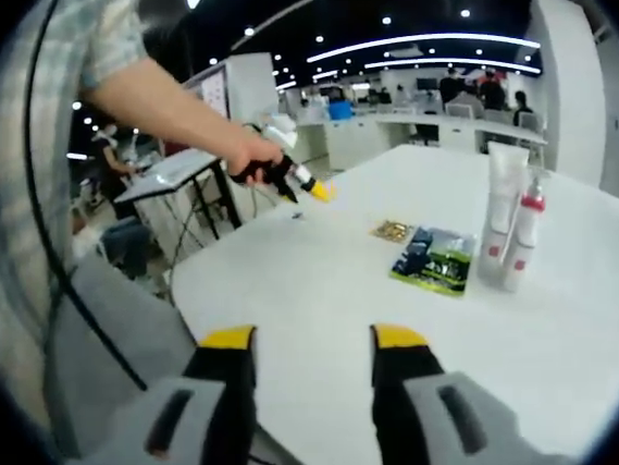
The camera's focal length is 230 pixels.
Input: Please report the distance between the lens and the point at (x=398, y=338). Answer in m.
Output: approximately 0.086 m
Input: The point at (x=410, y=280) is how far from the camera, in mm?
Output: approximately 295 mm
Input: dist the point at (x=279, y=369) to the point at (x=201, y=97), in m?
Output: approximately 0.669 m
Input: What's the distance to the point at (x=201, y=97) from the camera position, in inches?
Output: approximately 20.2 in
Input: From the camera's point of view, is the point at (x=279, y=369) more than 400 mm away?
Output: no
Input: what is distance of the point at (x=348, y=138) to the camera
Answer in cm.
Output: approximately 274.1 cm
